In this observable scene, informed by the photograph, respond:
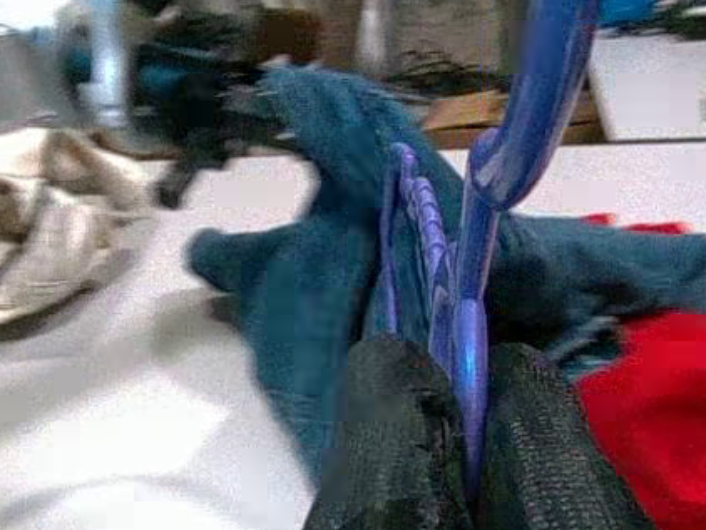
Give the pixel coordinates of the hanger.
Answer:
[532,66]

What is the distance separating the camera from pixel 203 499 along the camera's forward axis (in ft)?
1.178

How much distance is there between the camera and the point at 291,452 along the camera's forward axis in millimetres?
382

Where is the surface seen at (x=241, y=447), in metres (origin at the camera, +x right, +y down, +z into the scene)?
(-0.065, 0.108, 0.392)

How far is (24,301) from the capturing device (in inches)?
21.79

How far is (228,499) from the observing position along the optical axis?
0.356m

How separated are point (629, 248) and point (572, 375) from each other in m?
0.102

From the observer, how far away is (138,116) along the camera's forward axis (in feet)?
1.044

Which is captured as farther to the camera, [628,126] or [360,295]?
[628,126]

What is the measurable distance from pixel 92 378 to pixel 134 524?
15.6 centimetres

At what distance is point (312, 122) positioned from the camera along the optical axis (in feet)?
0.945

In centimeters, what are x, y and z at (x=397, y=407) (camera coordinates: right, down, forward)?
(0.5, 1.5, 7.1)

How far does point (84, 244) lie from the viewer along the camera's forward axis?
1.923 ft

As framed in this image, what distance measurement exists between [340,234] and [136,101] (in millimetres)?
110

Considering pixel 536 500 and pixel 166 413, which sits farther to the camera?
pixel 166 413

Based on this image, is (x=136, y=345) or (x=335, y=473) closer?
(x=335, y=473)

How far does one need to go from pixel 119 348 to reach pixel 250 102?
0.270 metres

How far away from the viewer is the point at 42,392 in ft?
1.550
